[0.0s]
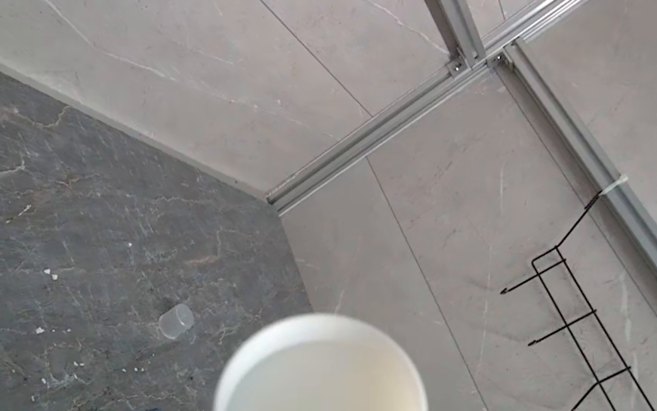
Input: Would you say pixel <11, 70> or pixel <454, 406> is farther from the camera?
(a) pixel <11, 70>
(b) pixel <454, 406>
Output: (b)
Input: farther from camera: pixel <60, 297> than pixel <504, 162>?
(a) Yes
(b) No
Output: (b)
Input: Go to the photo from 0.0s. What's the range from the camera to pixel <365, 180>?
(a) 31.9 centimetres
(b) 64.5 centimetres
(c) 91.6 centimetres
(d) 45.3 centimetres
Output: (c)
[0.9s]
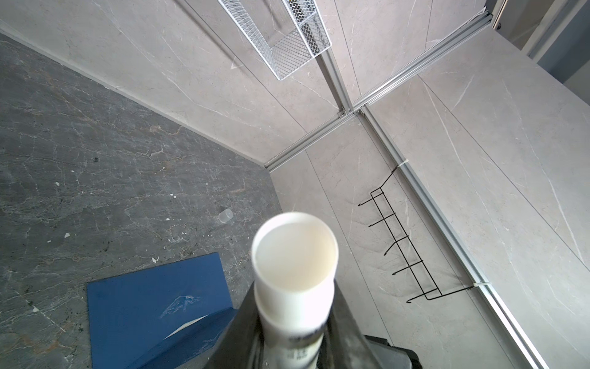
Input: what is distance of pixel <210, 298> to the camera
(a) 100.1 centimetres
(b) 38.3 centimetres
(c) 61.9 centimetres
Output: (b)
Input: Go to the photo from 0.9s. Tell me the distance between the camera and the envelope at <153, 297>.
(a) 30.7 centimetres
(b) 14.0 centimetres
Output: (a)
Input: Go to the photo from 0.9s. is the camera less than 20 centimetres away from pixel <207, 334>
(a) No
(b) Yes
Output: (a)
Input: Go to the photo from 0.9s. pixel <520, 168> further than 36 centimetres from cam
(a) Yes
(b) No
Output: (a)
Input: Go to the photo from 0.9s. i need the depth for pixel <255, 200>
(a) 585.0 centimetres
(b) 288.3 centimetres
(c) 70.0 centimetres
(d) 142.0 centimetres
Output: (c)
